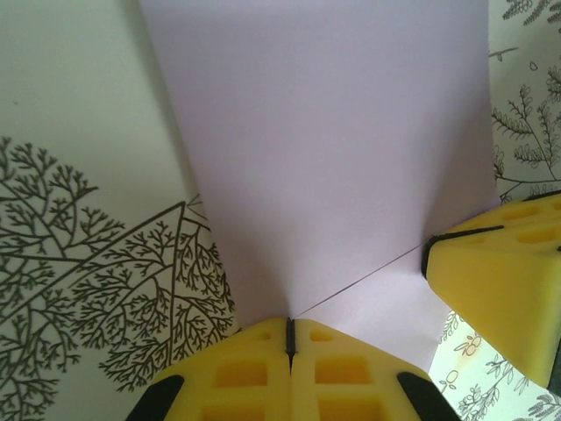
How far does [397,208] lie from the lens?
0.102 meters

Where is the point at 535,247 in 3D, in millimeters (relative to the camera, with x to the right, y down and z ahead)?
(60, 9, 81)

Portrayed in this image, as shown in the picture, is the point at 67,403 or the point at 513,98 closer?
the point at 67,403

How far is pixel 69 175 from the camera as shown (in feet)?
0.219

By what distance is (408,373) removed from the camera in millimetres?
63

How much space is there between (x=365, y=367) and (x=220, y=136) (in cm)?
5.8

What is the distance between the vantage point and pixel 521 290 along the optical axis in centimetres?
8.1

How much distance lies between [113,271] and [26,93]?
0.124ft

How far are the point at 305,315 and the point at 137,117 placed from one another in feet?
0.219

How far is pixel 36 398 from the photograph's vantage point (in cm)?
7.3

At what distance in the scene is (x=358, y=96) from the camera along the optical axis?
89 mm

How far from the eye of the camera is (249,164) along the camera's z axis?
8.1 centimetres

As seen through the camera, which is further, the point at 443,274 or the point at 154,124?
the point at 443,274

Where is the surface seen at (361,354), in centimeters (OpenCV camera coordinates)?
(1.6, 3.0, 7.0)

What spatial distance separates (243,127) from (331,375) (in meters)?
0.058

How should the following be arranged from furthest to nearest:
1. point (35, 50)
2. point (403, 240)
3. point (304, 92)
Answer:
point (403, 240) → point (304, 92) → point (35, 50)

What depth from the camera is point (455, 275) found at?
0.321 ft
